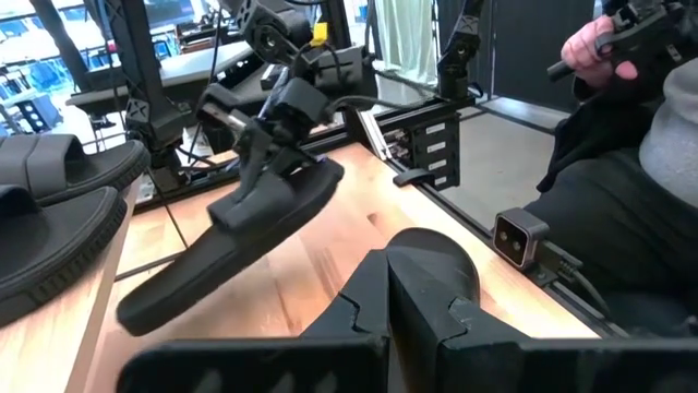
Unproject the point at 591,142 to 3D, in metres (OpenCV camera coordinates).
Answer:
(0.531, -0.128, 0.774)

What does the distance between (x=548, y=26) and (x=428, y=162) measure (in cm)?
248.6

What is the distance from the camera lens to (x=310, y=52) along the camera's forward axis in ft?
1.38

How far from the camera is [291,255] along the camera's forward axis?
0.45 m

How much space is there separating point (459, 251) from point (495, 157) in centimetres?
228.2

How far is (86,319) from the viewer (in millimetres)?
197

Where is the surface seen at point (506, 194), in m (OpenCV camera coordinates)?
(0.888, -0.031, 2.020)

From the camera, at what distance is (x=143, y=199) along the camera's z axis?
62.5cm

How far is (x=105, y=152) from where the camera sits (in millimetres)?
342

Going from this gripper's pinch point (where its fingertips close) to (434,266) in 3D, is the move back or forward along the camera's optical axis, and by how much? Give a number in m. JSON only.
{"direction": "forward", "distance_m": 0.208}

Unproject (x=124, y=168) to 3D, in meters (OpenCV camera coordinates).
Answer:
(-0.199, -0.028, 0.307)

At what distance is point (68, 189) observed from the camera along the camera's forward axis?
290 mm

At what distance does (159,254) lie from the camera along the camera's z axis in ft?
1.65

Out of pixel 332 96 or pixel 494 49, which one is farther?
pixel 494 49

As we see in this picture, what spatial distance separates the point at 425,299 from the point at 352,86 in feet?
1.24

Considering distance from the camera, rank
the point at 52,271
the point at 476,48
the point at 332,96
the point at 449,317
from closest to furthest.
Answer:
1. the point at 449,317
2. the point at 52,271
3. the point at 332,96
4. the point at 476,48

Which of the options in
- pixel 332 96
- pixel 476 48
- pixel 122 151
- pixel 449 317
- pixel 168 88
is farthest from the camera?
pixel 168 88

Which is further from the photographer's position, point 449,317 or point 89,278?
point 89,278

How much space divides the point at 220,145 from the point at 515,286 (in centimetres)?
82.9

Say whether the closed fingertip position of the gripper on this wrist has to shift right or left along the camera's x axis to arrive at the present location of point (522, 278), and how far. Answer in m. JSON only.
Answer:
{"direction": "right", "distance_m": 0.162}

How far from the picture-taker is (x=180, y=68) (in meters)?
1.01

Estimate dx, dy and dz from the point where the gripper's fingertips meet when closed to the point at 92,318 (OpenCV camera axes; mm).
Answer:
(-158, 48, 90)

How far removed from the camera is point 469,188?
84.32 inches

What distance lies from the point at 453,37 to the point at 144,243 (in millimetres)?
690

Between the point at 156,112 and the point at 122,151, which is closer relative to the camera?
the point at 122,151

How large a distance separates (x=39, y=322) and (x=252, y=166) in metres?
0.22

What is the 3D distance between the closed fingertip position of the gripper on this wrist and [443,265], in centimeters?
22.6
